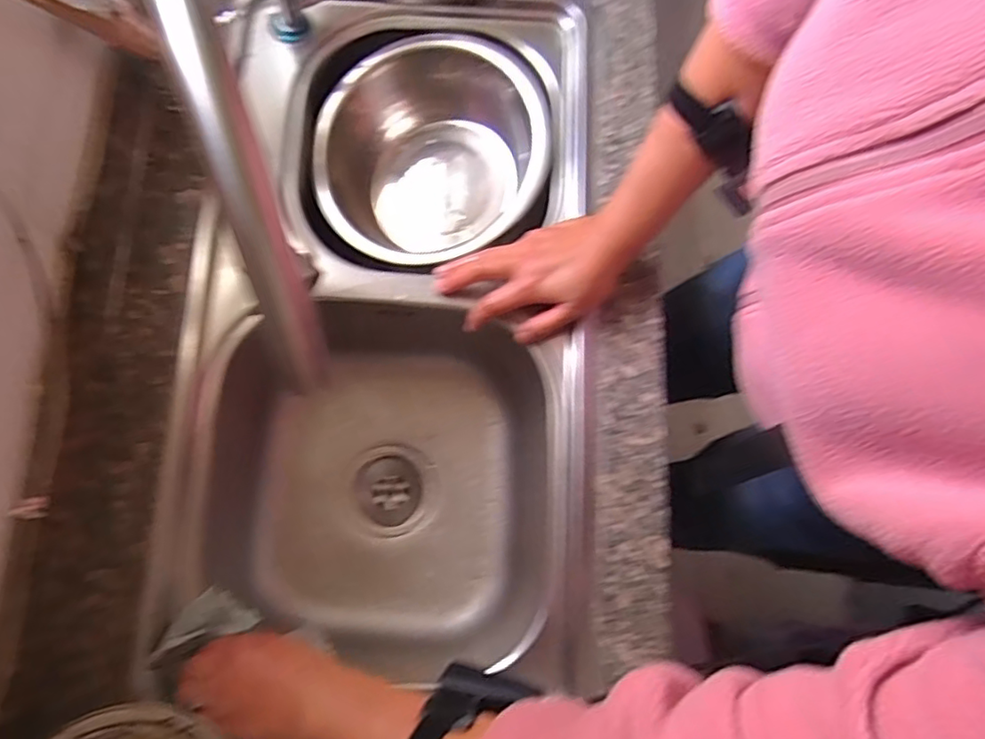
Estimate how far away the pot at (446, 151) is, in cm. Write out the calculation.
Endpoints: (311, 151), (551, 151)
Real size ≈ 28.2 cm
Size in the image = 551 − 311 = 240 px
Focal length ≈ 600 px
Distance = focal length × real size ÷ size in the image = 600 × 28.2 ÷ 240 = 70.5 cm
